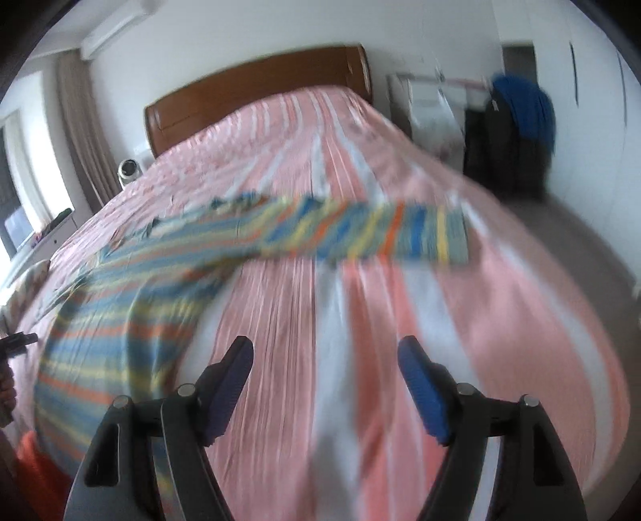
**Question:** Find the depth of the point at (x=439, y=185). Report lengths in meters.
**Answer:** That's 0.36m.

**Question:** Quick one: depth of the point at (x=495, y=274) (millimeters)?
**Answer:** Looks like 195mm.

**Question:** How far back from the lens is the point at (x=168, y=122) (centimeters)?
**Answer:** The depth is 138cm.

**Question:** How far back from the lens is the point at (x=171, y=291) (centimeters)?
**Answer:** Looks like 25cm.

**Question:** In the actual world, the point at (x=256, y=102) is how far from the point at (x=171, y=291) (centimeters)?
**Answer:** Roughly 153cm in a straight line.

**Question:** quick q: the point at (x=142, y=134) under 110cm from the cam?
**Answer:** Nope

